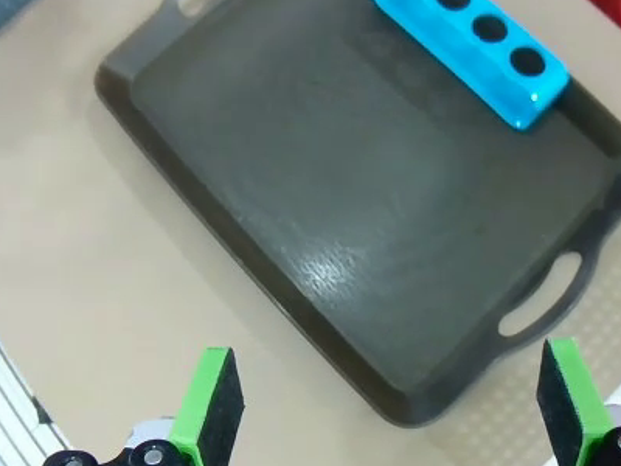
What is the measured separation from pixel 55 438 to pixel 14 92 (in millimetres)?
368

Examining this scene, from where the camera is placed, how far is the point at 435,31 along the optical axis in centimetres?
41.0

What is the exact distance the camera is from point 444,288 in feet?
1.34

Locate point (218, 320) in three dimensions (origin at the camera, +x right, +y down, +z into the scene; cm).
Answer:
(-7.2, 6.7, 42.9)

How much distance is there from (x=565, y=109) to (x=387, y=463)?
0.31 metres

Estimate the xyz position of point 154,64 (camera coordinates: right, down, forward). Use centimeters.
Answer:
(-14.1, -14.6, 47.3)

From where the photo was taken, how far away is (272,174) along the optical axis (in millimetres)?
440

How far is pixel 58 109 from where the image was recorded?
483 millimetres

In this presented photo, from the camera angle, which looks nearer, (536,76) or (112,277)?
(536,76)

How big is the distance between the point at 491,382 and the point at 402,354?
70mm

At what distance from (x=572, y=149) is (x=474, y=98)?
0.09m

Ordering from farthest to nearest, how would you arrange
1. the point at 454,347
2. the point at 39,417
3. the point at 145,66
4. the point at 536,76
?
1. the point at 39,417
2. the point at 145,66
3. the point at 454,347
4. the point at 536,76

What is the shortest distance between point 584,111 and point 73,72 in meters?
0.45

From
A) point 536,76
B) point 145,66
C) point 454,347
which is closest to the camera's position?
point 536,76

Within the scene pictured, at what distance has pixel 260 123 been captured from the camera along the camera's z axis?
1.475 feet

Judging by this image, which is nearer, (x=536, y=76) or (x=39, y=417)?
(x=536, y=76)

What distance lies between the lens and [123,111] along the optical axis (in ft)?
1.47

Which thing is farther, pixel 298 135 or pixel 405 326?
pixel 298 135

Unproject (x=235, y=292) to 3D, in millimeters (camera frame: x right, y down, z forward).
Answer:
(-58, 46, 432)

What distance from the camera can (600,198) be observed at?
40.5 cm

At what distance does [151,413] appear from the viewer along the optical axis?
0.42m

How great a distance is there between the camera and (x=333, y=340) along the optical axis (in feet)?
1.31

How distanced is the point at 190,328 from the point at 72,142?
199mm
